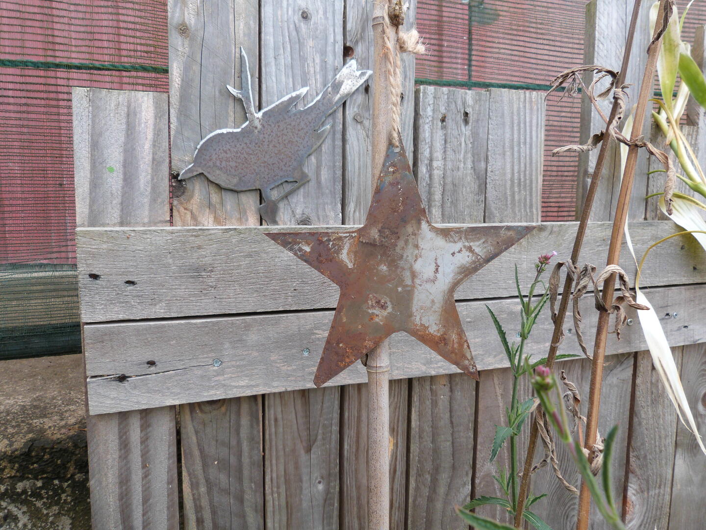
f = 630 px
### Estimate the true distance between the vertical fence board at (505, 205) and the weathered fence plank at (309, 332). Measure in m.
0.291

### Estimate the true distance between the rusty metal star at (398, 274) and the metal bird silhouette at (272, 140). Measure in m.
0.220

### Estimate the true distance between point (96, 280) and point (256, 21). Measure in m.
0.318

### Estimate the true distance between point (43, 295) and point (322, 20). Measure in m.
0.714

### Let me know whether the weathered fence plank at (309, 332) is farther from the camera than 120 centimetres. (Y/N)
N.

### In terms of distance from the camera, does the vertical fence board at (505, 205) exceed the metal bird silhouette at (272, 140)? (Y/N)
Y.

